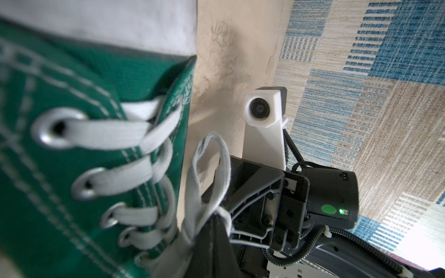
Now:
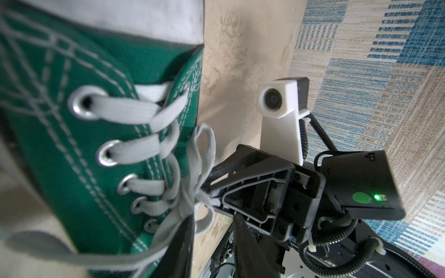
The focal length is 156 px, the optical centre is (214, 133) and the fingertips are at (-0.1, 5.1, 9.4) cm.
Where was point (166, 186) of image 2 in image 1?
[159, 213]
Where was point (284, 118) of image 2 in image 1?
[270, 127]
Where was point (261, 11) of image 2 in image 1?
[249, 22]
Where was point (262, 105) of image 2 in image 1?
[248, 115]
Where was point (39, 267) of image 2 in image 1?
out of view
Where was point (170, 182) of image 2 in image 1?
[164, 208]
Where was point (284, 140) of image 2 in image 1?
[270, 147]
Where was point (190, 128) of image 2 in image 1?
[181, 143]
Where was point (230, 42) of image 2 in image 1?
[221, 51]
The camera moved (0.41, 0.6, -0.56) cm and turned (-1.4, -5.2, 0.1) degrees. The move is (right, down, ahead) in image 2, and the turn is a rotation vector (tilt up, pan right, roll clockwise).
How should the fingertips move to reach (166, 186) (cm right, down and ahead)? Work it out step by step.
In image 1: (159, 213)
Lens distortion: small
Corrected for the turn = (159, 213) rotated by (1.4, 5.2, -0.1) degrees = (175, 206)
Parallax in y = 206 − 186 = 20 px
Pixels from centre = 206 − 133 = 73 px
Depth = (focal length × move down − pixels from centre × move ahead) ÷ parallax = (156 × 0.6 − 73 × (-0.56)) ÷ 20 = (93.6 − (-40.88)) ÷ 20 = 134.48 ÷ 20 = 6.7 cm
Right of the camera ≈ -2.1 cm
Down from the camera ≈ 2.1 cm
From the fingertips = (right, down, depth) − fingertips = (-2.1, 2.1, 6.7) − (-0.1, 5.1, 9.4) = (-2.0, -3.0, -2.7) cm
Between the fingers? no
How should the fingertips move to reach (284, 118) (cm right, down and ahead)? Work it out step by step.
In image 1: (270, 127)
Lens distortion: small
Corrected for the turn = (270, 127) rotated by (1.4, 5.2, -0.1) degrees = (287, 123)
Parallax in y = 123 − 118 = 5 px, too small to triangulate
Depth by eye ≈ 15.8 cm
Right of the camera = (x − centre x) × depth ÷ focal length = (284 − 214) × 15.8 ÷ 156 = 7.1 cm
Down from the camera = (y − centre y) × depth ÷ focal length = (118 − 133) × 15.8 ÷ 156 = -1.5 cm
From the fingertips = (right, down, depth) − fingertips = (7.1, -1.5, 15.8) − (-0.1, 5.1, 9.4) = (7.2, -6.6, 6.4) cm
Between the fingers? no
